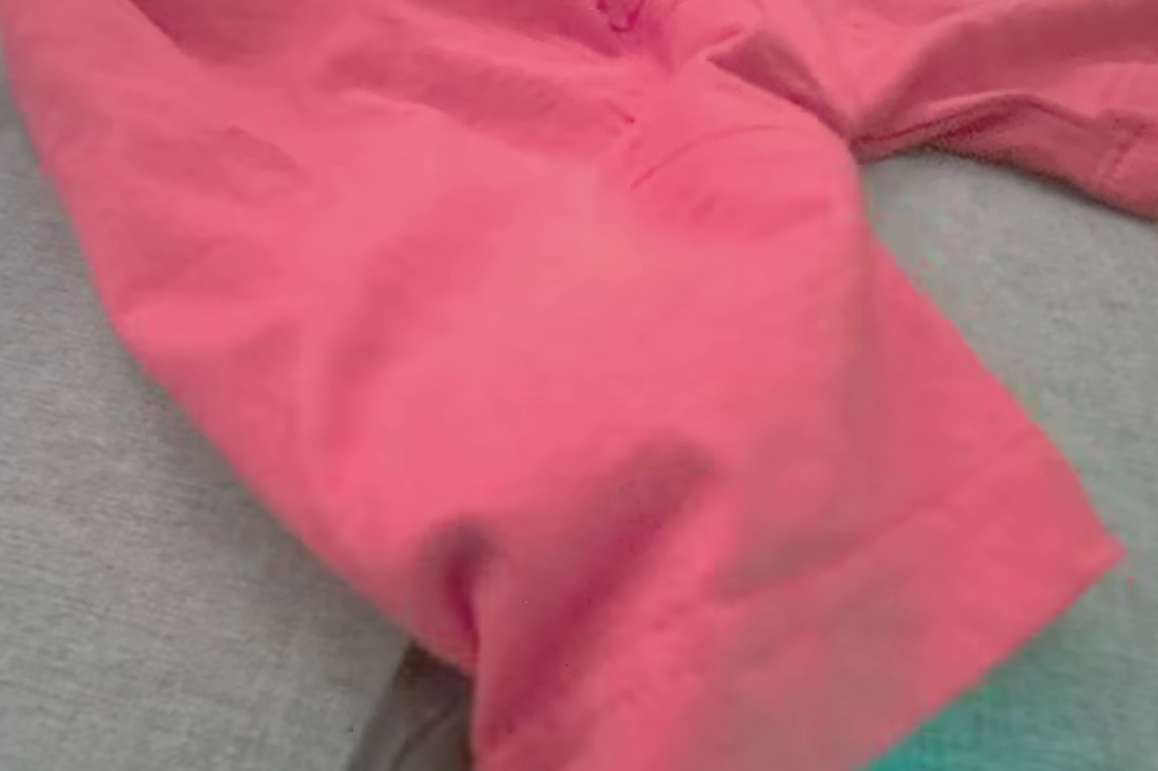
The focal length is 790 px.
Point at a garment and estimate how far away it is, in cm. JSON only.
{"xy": [454, 99], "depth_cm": 16.6}
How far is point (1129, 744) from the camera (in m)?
0.099
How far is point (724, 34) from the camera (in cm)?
16.8
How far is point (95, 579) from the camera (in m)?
0.110
